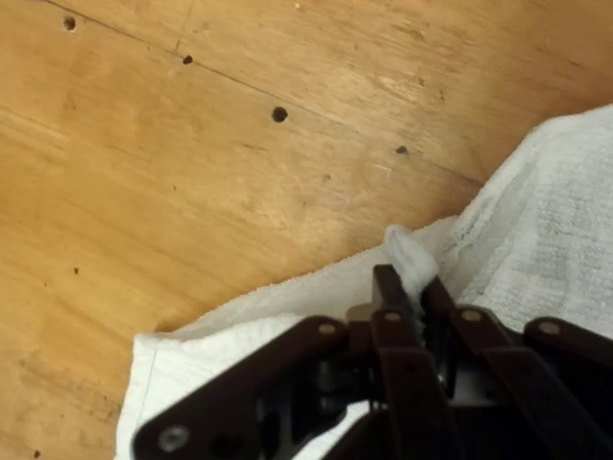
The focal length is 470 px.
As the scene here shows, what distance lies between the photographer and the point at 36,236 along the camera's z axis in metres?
0.334

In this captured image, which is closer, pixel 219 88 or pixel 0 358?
pixel 219 88

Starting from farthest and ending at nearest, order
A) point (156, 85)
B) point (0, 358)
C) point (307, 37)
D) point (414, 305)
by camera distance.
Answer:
1. point (0, 358)
2. point (156, 85)
3. point (307, 37)
4. point (414, 305)

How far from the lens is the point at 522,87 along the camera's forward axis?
252 millimetres

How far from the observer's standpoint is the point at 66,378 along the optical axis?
33.6 cm

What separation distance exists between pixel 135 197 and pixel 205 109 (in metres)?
0.075

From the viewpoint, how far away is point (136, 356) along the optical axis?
0.307 meters

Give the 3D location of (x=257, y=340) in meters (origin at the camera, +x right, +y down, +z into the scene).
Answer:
(-0.027, 0.061, 0.260)

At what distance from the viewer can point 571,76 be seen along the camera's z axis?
0.808 feet

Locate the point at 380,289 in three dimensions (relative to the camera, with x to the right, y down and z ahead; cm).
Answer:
(2.4, 1.9, 14.8)

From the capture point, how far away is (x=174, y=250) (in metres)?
0.308

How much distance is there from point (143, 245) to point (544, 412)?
0.276 m

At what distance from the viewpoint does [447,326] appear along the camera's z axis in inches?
5.11

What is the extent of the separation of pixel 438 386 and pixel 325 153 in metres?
0.204

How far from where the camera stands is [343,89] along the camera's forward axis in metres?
0.275

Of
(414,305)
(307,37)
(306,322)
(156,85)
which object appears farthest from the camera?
(156,85)

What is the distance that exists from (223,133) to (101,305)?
5.74 inches

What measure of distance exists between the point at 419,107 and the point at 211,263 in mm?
160

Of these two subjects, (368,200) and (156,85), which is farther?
(156,85)

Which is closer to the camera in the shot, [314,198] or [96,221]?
[314,198]

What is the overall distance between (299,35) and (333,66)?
0.028 m

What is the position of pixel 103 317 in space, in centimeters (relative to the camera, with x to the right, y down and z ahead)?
(-13.9, 6.0, 32.5)

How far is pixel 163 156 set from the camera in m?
0.306
